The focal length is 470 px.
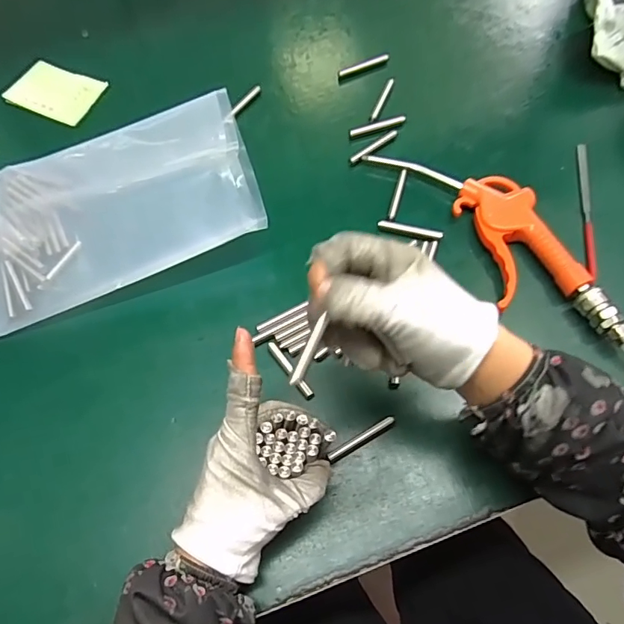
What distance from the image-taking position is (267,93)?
1.814 ft

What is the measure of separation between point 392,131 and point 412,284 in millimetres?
301

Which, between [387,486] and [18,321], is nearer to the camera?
[387,486]

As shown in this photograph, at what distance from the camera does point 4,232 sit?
46.7 centimetres

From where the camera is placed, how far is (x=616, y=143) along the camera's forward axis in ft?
1.766

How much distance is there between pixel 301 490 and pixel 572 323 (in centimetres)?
26.9

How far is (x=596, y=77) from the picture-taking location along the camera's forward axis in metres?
0.559

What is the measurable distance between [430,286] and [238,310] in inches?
7.95

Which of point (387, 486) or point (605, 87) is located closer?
point (387, 486)

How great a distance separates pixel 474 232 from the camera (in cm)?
44.1

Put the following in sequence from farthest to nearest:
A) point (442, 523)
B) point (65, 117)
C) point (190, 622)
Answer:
1. point (65, 117)
2. point (442, 523)
3. point (190, 622)

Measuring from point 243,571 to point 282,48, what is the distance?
0.564 meters

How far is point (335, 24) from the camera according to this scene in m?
0.622

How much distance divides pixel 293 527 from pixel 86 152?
41.6cm

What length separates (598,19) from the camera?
0.503m

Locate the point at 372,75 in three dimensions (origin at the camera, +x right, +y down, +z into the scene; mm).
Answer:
(68, -252, 560)

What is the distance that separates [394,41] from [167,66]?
0.261 metres

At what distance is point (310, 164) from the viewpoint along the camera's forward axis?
1.632 ft

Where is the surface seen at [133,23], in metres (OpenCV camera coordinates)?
(-0.219, -0.346, 0.646)

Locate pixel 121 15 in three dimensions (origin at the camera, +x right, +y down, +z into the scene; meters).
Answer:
(-0.237, -0.362, 0.658)

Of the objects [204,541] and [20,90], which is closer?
[204,541]

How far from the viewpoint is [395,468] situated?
0.337 m

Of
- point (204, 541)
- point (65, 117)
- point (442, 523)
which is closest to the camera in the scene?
point (204, 541)
